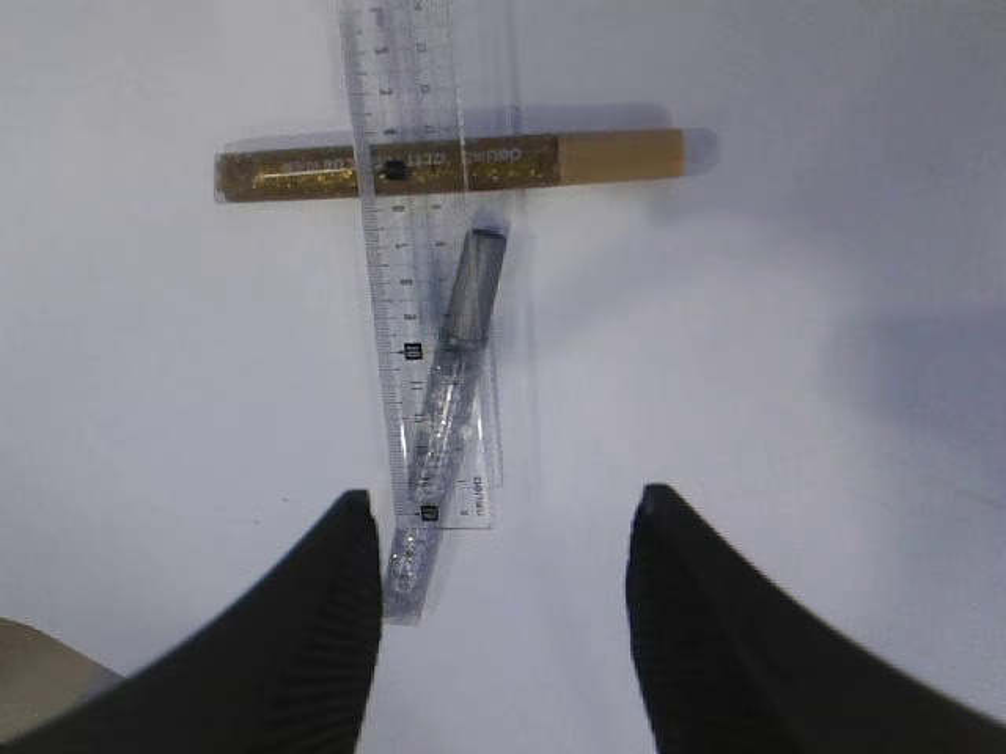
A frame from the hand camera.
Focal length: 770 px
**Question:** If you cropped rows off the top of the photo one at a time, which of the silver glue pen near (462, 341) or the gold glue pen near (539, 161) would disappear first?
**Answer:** The gold glue pen.

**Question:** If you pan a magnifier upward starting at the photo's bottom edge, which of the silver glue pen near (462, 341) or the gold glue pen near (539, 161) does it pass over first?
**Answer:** The silver glue pen.

